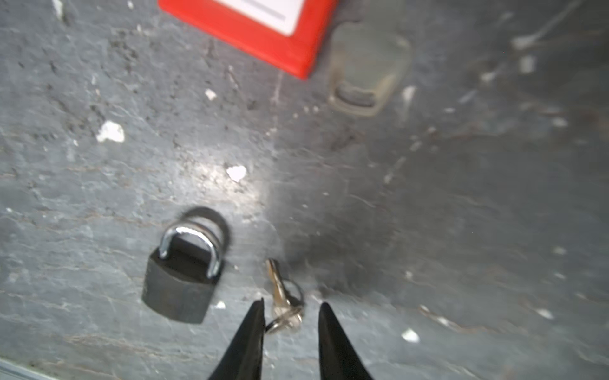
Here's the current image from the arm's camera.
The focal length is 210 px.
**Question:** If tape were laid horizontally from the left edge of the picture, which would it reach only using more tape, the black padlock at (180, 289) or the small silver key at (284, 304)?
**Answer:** the small silver key

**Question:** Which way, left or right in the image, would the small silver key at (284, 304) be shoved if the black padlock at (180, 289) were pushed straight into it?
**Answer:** right

